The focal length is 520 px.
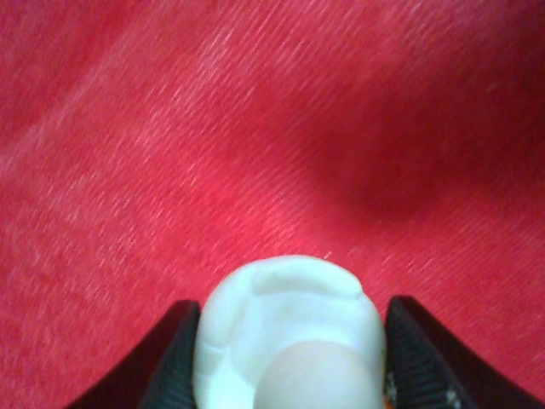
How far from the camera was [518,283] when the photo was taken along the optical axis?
20.4 centimetres

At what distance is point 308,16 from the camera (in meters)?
0.174

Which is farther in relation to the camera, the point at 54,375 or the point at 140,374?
the point at 54,375

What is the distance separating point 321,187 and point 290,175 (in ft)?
0.041

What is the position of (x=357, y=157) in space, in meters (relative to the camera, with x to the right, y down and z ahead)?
(0.031, -0.016, 0.188)

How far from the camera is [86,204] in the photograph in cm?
19.2

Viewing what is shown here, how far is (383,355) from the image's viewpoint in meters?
0.113

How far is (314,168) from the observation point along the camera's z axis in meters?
0.189

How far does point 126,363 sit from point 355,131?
12.4 centimetres

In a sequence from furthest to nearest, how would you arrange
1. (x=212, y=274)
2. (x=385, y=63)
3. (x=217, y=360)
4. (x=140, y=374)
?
1. (x=212, y=274)
2. (x=385, y=63)
3. (x=217, y=360)
4. (x=140, y=374)

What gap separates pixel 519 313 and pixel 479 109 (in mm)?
84

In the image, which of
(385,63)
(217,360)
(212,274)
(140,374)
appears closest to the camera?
(140,374)

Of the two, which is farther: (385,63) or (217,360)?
(385,63)

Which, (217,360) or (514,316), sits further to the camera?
(514,316)

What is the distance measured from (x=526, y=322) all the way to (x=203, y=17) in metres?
0.169

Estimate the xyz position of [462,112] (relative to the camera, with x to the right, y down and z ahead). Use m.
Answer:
(0.067, -0.031, 0.183)

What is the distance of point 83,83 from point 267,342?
0.393 ft

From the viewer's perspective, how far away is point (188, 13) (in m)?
0.172

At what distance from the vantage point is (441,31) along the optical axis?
175mm

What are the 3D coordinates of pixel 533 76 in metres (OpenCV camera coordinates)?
(0.090, -0.043, 0.179)

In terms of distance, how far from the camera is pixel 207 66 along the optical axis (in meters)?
0.177

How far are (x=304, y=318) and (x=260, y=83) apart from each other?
0.324 feet

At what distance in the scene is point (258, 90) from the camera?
0.591ft
